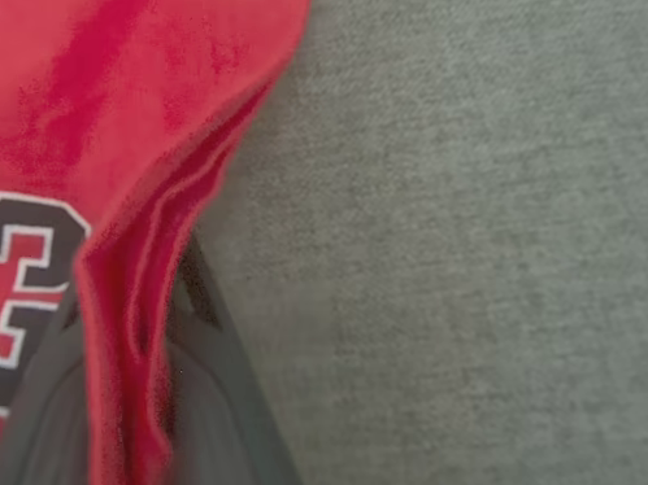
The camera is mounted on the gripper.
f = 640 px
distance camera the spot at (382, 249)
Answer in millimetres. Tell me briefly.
From the viewpoint of this photo, the spot at (382, 249) is 104mm away.
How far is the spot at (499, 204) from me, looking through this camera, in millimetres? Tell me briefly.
The estimated depth of the spot at (499, 204) from the camera is 107mm.
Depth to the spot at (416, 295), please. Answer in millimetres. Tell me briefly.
From the lens, the spot at (416, 295) is about 102mm away.
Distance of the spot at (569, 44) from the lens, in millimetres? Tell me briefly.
From where the picture was taken, the spot at (569, 44) is about 115mm away.
